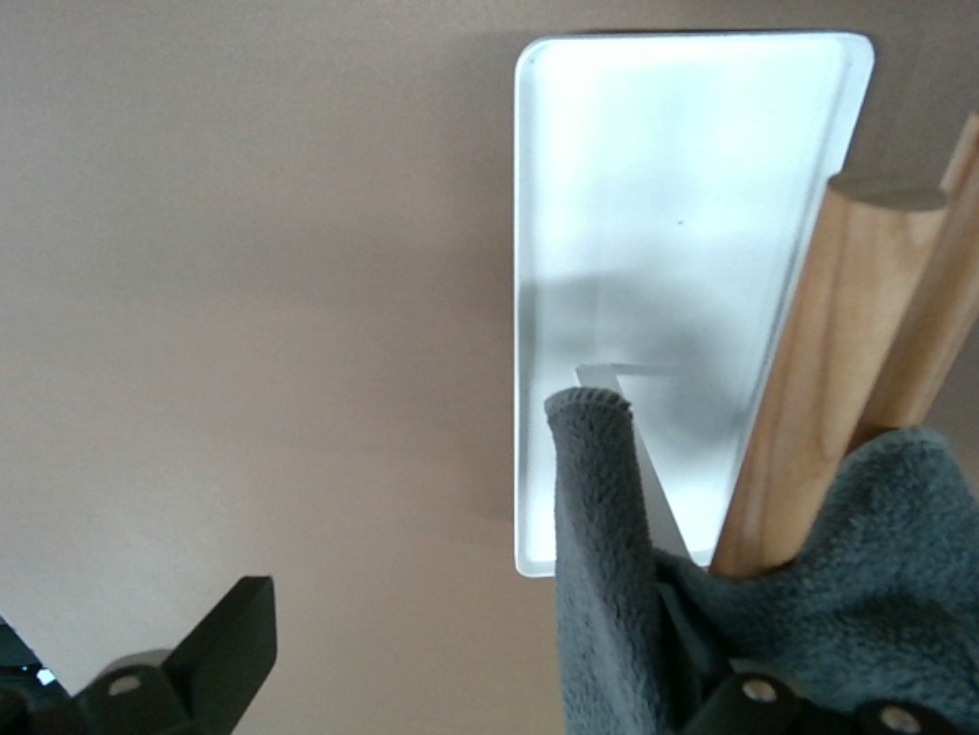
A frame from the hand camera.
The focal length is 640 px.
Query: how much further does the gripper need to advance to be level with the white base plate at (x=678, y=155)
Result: 6.4 centimetres
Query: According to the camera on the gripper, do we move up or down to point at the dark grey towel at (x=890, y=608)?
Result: up
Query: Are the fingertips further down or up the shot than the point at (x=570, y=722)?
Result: up
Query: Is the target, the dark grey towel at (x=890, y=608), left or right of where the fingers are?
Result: right
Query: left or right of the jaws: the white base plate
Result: right
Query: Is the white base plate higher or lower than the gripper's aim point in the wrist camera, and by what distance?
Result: up by 13.2 centimetres
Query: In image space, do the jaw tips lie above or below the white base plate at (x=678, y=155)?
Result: below
